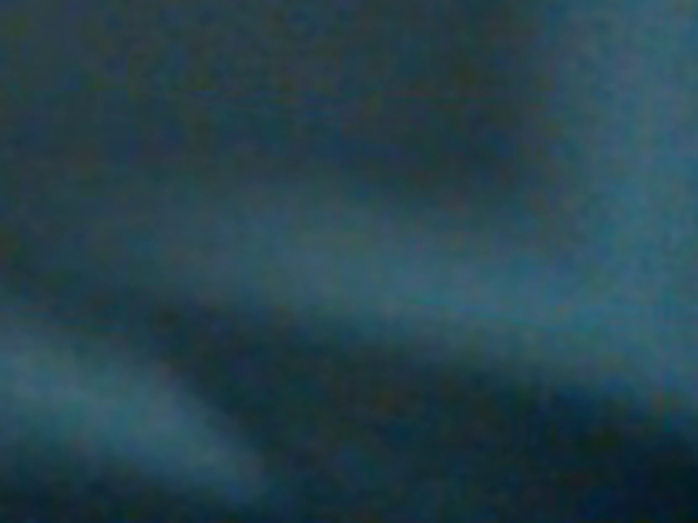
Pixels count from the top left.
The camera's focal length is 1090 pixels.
Could you tell me how far apart the spot at [72, 105] and the spot at [686, 424] really are? In millimetres, please. Digits only.
96

Which has the larger depth value, the spot at [72, 105] or the spot at [686, 424]?
spot at [686, 424]

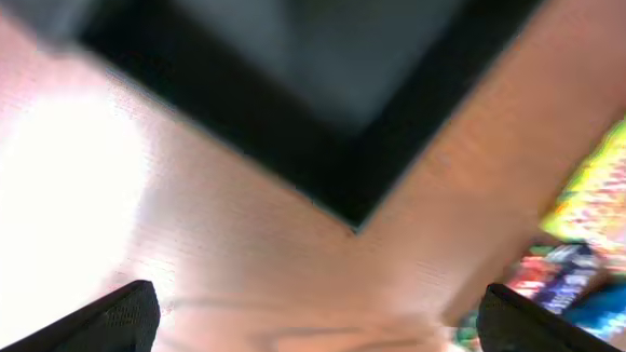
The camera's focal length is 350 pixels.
Could you tell me how far apart the spot at [236, 49] and the spot at [286, 347] really are? In millimetres, please. Digits only.
282

Which has the larger depth value, the spot at [152, 300] or the spot at [100, 256]?
spot at [100, 256]

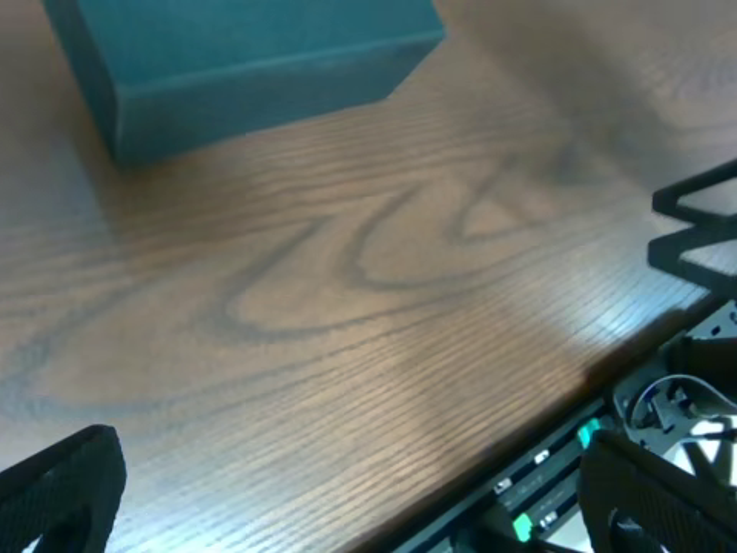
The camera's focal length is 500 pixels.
Could you tell me how far apart the spot at [490, 46] and the spot at [611, 475] really are? In millimetres, please. Digits only.
438

Which has the larger depth value, the spot at [197, 493] or the spot at [535, 128]?
spot at [535, 128]

